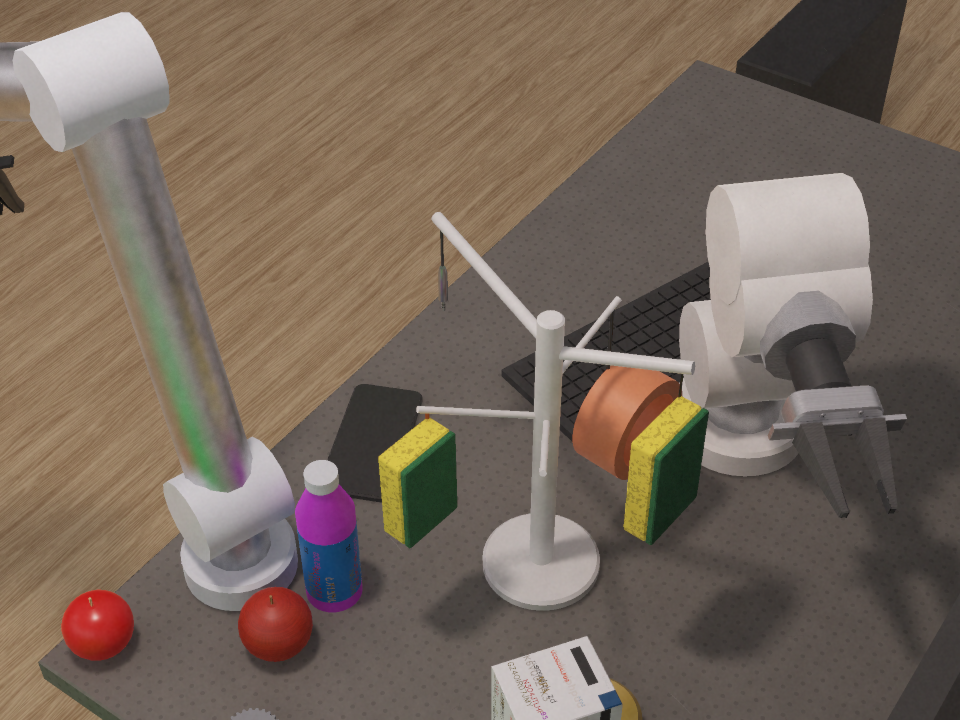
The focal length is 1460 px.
quick q: the spot at (87, 605) under 0.7 m from the cam?
(A) No
(B) Yes
Answer:
(A)
Which would the camera see as farther away: the spot at (105, 497) or the bottle at (328, 540)?
(A) the bottle at (328, 540)
(B) the spot at (105, 497)
Answer:
(B)
What distance is the sponge at (418, 481) from the camera at?
(A) 0.60 m
(B) 1.21 m
(C) 2.46 m
Answer:
(B)
Can you tell how far the spot at (217, 198) is from the camera?
(A) 4.67 m
(B) 2.93 m
Answer:
(B)
How much distance lies between the sponge at (418, 481) and the bottle at (328, 540), point to point?
(A) 0.14 m
(B) 0.03 m
(C) 0.05 m
(D) 0.08 m
Answer:
(A)
From the camera's point of view, which is nearer: the spot at (545, 346) or the spot at (354, 465)?
(A) the spot at (545, 346)
(B) the spot at (354, 465)
Answer:
(A)
Estimate the distance between the camera and the spot at (910, 476).
(A) 0.39 m
(B) 1.49 m
(C) 0.20 m
(D) 0.76 m
Answer:
(B)
Distance of the spot at (178, 412) from the lens?
(A) 2.48 m
(B) 0.32 m
(C) 0.64 m
(D) 1.26 m
Answer:
(D)
